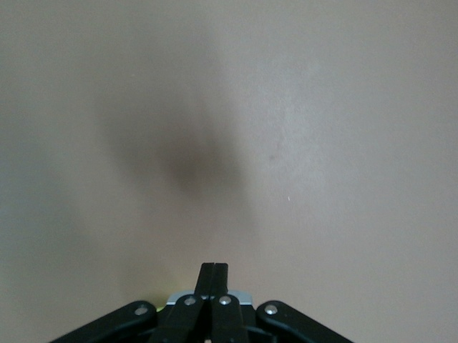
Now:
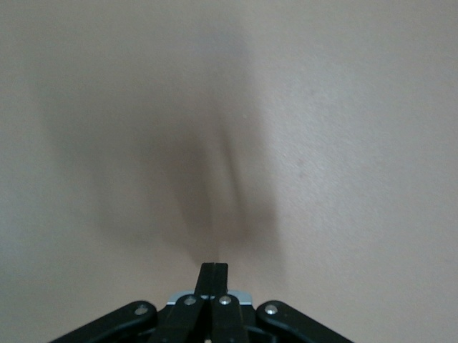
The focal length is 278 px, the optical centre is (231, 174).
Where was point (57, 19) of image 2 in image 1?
[25, 26]
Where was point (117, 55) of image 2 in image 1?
[60, 43]
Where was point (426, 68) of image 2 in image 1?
[228, 36]
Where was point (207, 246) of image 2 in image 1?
[124, 150]
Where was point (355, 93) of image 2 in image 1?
[192, 53]
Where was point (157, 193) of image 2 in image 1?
[93, 121]
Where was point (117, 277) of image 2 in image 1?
[76, 174]
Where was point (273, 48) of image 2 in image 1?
[144, 32]
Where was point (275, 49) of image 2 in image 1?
[145, 33]
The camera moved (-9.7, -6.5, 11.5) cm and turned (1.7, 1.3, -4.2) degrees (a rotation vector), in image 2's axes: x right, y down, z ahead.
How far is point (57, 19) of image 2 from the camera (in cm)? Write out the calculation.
Same point in image 1: (25, 26)
Lens distortion: small
Corrected for the turn = (25, 26) rotated by (-1.7, -1.3, 4.2) degrees = (30, 19)
Parallax in x = 30 − 57 = -27 px
Pixels from centre = 30 − 231 = -201 px
Depth = (focal length × move right − pixels from centre × move ahead) ÷ parallax = (278 × (-9.7) − (-201) × 11.5) ÷ (-27) = (-2696.6 − (-2311.5)) ÷ (-27) = -385.1 ÷ (-27) = 14.3 cm
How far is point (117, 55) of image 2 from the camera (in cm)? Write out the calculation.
Same point in image 1: (60, 43)
Lens distortion: small
Corrected for the turn = (60, 43) rotated by (-1.7, -1.3, 4.2) degrees = (64, 39)
Parallax in x = 64 − 117 = -53 px
Pixels from centre = 64 − 231 = -167 px
Depth = (focal length × move right − pixels from centre × move ahead) ÷ parallax = (278 × (-9.7) − (-167) × 11.5) ÷ (-53) = (-2696.6 − (-1920.5)) ÷ (-53) = -776.1 ÷ (-53) = 14.6 cm
